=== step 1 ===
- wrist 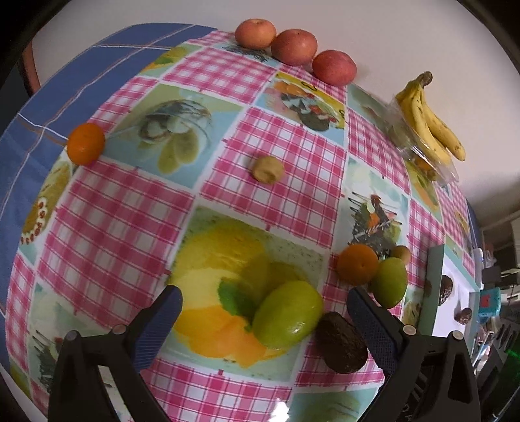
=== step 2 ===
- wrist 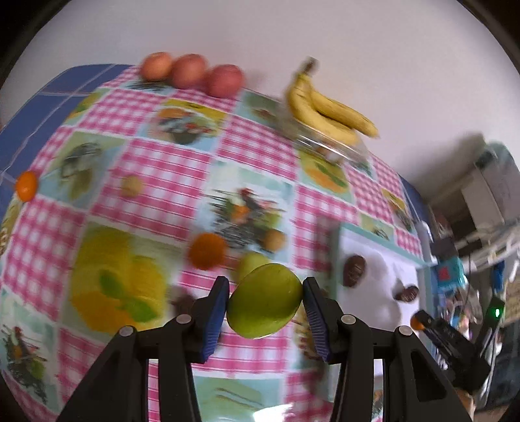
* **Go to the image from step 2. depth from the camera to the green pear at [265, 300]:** 10.2 centimeters
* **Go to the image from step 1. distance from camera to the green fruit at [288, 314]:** 10.9 centimeters
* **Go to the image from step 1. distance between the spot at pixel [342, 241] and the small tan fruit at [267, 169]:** 9.5 centimeters
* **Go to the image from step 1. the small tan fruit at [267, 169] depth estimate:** 15.2 centimeters
